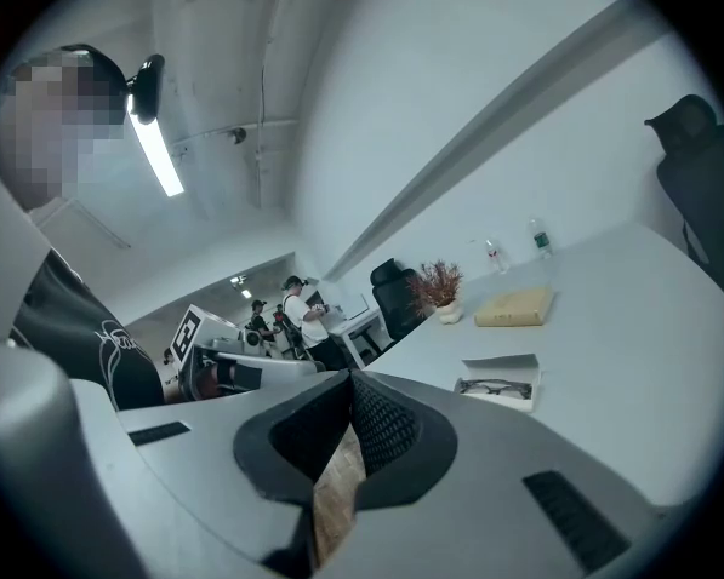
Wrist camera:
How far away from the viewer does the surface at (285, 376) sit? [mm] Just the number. 140
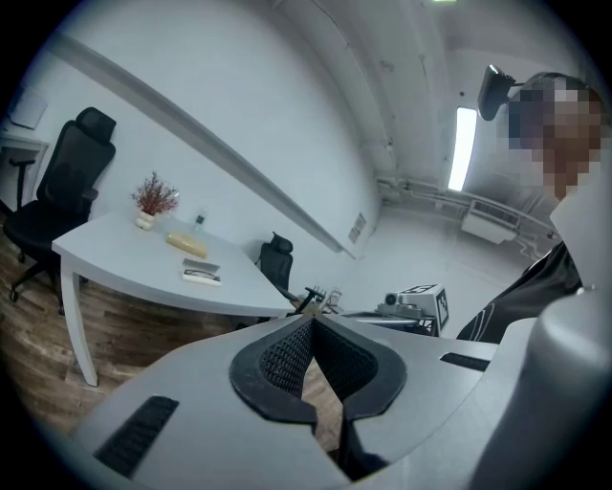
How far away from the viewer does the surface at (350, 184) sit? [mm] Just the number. 2132
